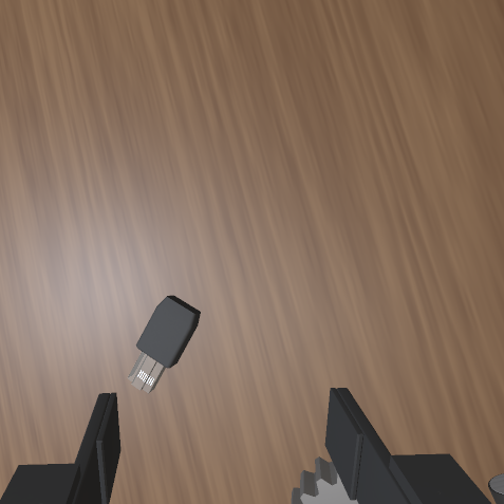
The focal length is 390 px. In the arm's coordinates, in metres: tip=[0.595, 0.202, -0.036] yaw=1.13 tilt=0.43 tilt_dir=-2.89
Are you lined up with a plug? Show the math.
Plug: pixel (163, 341)
Where the gripper would land: (244, 381)
Gap right in the image ≈ -0.033 m
Gap up in the image ≈ 0.018 m
Image right, in the arm's axes = (cos(yaw), sin(yaw)) = (cos(1.13), sin(1.13)) = (0.427, 0.904)
Image up, in the arm's axes = (-sin(yaw), cos(yaw)) = (-0.904, 0.427)
Move = gap right · image right + gap up · image up = -0.033 · (0.427, 0.904) + 0.018 · (-0.904, 0.427) = (-0.030, -0.022) m
Goal = tip + move = (0.595, 0.202) + (-0.030, -0.022) = (0.565, 0.180) m
Distance to move = √((-0.030)² + (-0.022)²) = 0.037 m
Lined up (within 0.02 m)? 0.037 ≥ 0.02, so no
